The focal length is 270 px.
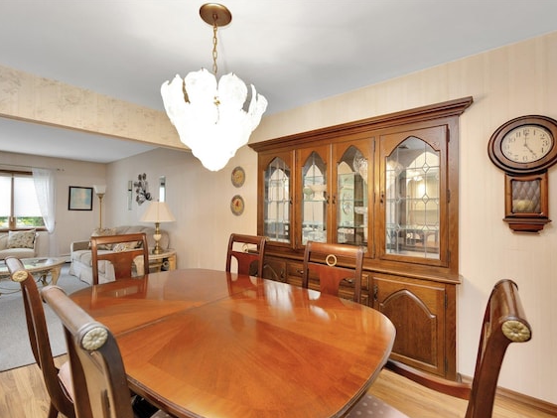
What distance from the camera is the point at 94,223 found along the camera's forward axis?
6573 mm

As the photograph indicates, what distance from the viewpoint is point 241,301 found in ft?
4.70

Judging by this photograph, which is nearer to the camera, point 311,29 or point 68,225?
point 311,29

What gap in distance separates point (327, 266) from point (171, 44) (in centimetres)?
181

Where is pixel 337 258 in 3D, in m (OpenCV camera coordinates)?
(0.53, 0.46, 2.45)

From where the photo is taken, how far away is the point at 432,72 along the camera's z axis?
205 cm

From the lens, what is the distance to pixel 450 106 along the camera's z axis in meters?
1.88

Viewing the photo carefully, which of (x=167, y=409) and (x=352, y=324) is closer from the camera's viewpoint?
(x=167, y=409)

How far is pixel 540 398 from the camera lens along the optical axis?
5.44 feet

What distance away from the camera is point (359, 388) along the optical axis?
74 cm

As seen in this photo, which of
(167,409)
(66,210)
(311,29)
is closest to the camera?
(167,409)

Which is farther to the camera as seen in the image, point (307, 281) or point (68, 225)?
point (68, 225)

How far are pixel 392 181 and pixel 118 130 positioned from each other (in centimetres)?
275

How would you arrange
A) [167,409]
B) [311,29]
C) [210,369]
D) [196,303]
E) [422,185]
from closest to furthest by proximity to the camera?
[167,409]
[210,369]
[196,303]
[311,29]
[422,185]

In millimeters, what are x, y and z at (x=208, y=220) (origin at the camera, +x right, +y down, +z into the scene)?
(-1017, 174, 3872)

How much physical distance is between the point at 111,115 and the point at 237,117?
195cm

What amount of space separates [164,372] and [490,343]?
86cm

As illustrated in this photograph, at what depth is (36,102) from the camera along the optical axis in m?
2.30

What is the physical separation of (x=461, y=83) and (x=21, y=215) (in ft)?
25.1

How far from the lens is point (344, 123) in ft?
7.99

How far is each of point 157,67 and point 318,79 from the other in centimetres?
131

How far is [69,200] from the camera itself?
20.2 feet

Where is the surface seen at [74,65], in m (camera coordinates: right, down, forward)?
(-1.59, -1.13, 2.11)
